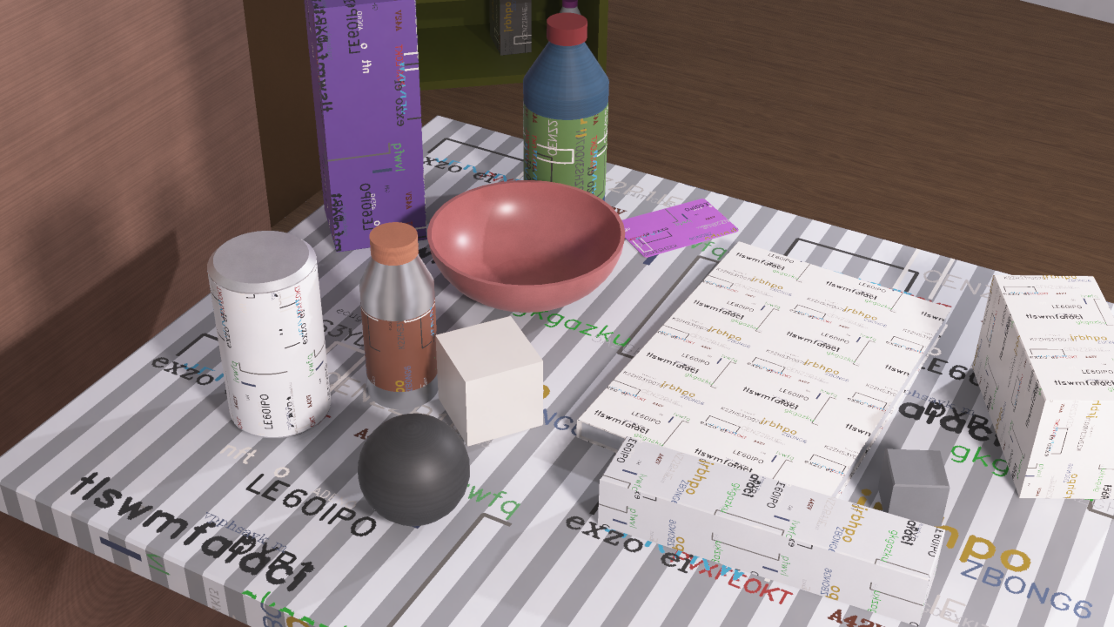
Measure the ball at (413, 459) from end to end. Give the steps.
Real size ≈ 6.5 cm
Endpoints: (413, 414), (413, 525)
Size in pixels = 525 - 414 = 111 px
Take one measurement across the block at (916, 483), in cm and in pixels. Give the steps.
Real size ≈ 4.1 cm
Endpoints: (880, 477), (949, 490)
Size in pixels = √((949 - 880)² + (490 - 477)²) = 70 px
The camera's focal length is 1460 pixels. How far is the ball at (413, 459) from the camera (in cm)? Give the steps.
Distance from the camera = focal length · real size / size in pixels = 1460 · 6.5 / 111 = 85.5 cm
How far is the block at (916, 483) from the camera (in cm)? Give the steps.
Distance from the camera = focal length · real size / size in pixels = 1460 · 4.1 / 70 = 85.5 cm
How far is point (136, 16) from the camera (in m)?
1.234
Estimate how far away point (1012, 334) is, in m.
0.921
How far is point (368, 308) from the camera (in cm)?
92.6
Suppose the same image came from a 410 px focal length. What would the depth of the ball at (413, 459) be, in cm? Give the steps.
Distance from the camera = focal length · real size / size in pixels = 410 · 6.5 / 111 = 24.0 cm
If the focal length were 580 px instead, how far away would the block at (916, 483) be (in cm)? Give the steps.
Distance from the camera = focal length · real size / size in pixels = 580 · 4.1 / 70 = 34.0 cm
